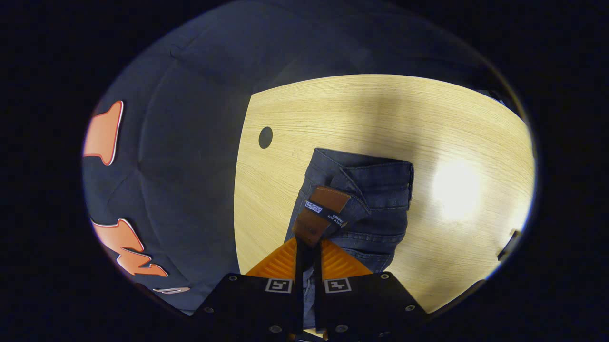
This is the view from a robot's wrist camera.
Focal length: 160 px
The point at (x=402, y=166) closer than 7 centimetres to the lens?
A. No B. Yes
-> A
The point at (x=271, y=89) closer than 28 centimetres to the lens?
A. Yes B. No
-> B
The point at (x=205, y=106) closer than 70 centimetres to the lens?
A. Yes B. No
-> A
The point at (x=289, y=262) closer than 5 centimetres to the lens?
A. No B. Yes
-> A
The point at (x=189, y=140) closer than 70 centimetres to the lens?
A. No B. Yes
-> B
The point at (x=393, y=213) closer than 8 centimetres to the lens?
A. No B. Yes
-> A
